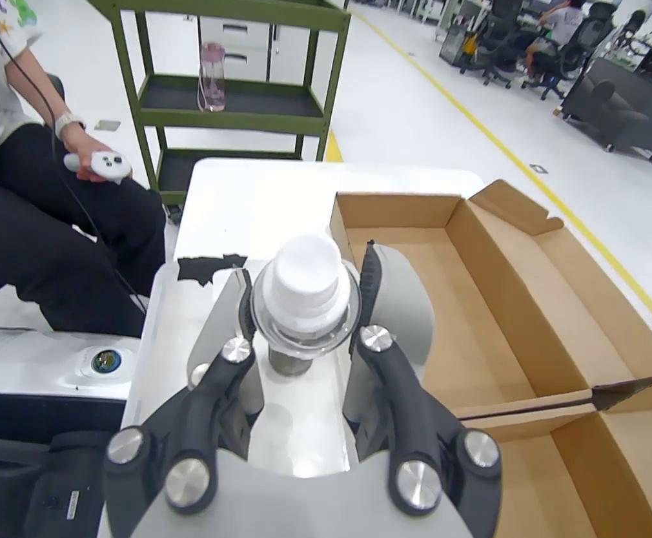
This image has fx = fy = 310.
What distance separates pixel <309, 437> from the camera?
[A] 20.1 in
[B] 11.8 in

[B] 11.8 in

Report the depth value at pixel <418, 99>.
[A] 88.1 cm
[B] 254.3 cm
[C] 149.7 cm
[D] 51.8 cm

[B] 254.3 cm

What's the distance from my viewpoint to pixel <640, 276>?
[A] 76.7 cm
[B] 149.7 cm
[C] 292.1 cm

[B] 149.7 cm

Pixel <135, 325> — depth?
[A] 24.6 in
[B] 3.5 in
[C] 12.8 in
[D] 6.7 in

[A] 24.6 in

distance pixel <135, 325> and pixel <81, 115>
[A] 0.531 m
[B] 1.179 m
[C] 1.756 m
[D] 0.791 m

[C] 1.756 m

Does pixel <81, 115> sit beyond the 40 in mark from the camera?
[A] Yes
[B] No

[A] Yes

